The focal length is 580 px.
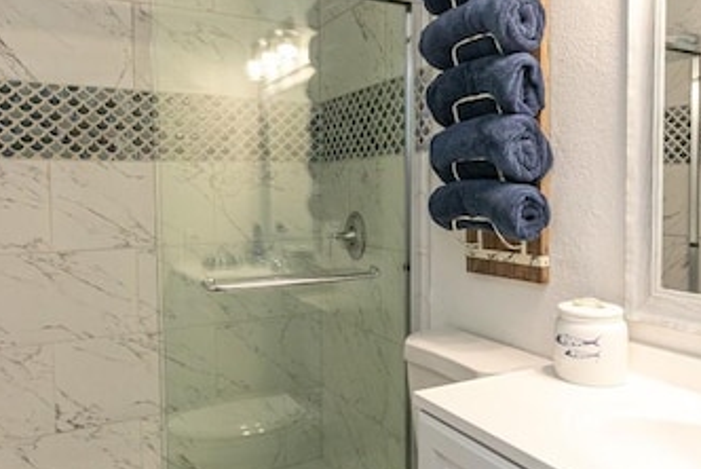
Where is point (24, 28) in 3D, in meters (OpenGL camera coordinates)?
(-1.14, 0.72, -2.06)

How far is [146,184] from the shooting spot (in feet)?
7.19

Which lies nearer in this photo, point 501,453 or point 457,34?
point 501,453

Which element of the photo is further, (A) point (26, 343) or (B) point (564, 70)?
(A) point (26, 343)

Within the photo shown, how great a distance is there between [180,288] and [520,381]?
111 cm

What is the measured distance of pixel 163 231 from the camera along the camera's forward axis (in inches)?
72.1

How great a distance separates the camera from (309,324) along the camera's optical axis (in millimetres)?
2004

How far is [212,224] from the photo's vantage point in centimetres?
180

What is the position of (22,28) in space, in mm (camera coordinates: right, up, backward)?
(-1143, 722, -2059)

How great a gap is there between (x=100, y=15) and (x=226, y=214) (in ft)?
3.21

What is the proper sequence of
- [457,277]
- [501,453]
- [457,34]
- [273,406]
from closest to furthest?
[501,453] → [457,34] → [457,277] → [273,406]

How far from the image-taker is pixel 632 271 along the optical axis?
3.75ft

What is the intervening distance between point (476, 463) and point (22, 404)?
1854 mm

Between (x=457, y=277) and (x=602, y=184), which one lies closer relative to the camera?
(x=602, y=184)

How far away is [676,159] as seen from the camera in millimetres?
1071

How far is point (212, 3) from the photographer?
171 cm

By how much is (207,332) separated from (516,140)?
1.13 meters

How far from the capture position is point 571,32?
4.19 feet

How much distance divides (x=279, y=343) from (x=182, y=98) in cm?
86

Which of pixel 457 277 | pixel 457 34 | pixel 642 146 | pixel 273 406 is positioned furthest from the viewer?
pixel 273 406

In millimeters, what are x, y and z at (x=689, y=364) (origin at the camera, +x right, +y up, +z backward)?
(625, -238, -1040)

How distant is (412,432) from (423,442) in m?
0.86

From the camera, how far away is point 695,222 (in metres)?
1.05
